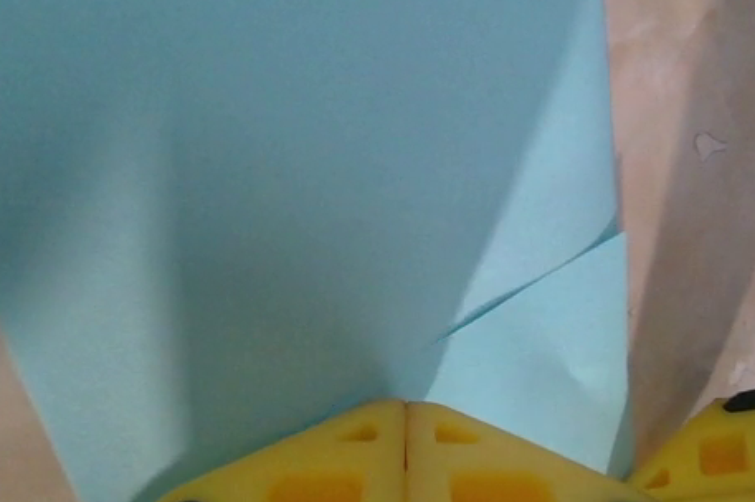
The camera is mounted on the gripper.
Before grasping the paper seen at (248, 81), what lateral and vertical alignment move is needed in mm?
Answer: Left: 18 mm; up: 51 mm
